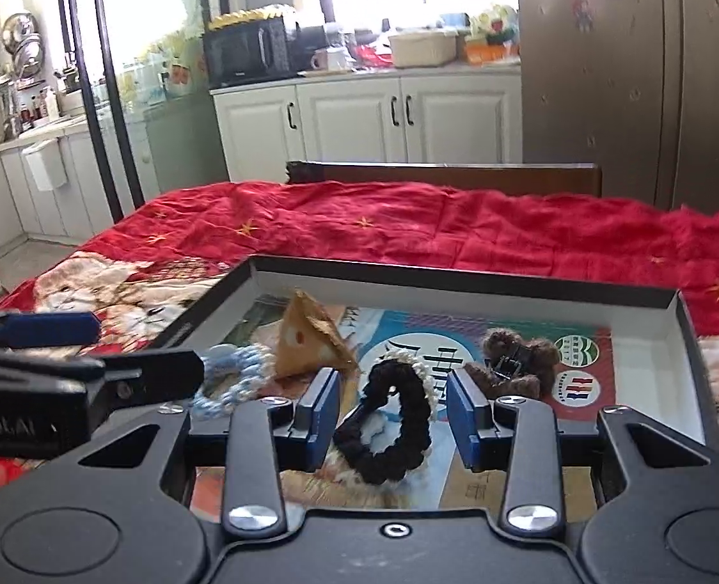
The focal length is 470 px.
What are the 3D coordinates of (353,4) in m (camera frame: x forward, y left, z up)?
(1.960, 0.050, 1.352)

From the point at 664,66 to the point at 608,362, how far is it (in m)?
1.11

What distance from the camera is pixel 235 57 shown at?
1843 millimetres

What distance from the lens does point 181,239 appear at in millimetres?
519

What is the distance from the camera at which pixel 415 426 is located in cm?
21.8

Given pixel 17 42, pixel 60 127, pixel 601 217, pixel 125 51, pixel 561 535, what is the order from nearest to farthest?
pixel 561 535
pixel 601 217
pixel 125 51
pixel 60 127
pixel 17 42

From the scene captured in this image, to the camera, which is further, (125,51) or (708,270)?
(125,51)

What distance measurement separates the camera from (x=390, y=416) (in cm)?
25.5

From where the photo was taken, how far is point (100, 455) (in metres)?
0.07

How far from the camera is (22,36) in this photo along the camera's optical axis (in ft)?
8.55

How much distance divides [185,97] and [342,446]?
216.7 cm

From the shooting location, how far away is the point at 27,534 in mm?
45

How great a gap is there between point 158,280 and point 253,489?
16.79 inches

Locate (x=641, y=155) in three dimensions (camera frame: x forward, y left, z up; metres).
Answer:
(1.083, -0.757, 0.360)

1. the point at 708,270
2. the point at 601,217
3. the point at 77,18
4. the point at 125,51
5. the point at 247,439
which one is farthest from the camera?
the point at 125,51

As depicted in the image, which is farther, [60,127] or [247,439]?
[60,127]

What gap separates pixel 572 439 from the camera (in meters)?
0.08

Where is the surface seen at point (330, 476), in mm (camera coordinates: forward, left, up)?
(227, 16, -93)

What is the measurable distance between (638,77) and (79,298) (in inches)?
50.32

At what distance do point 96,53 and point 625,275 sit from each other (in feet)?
6.26

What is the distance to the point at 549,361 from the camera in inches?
9.45

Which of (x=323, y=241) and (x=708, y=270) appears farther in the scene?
(x=323, y=241)

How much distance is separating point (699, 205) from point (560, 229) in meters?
1.01
